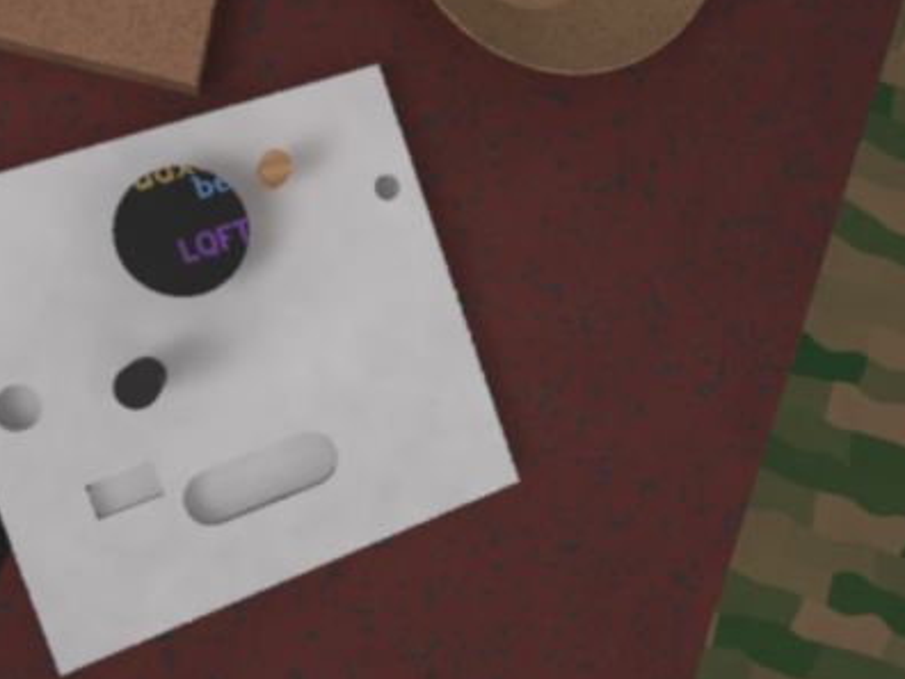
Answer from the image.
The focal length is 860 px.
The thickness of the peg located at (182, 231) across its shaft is 5.5 cm.
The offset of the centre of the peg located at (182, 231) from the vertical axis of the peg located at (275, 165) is 4.7 cm.
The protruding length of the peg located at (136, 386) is 4.3 cm.
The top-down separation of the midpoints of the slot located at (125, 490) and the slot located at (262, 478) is 5.8 cm.
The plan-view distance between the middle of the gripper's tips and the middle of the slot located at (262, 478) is 5.9 cm.
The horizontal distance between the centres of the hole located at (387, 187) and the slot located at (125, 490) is 17.6 cm.
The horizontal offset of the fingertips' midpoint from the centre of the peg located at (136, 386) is 5.7 cm.
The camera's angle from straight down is 16 degrees.
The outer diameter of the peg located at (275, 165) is 1.4 cm.
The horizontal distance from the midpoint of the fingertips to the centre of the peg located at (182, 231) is 6.3 cm.
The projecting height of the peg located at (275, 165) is 2.9 cm.
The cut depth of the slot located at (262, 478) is 0.9 cm.
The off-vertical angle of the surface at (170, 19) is 90 degrees.
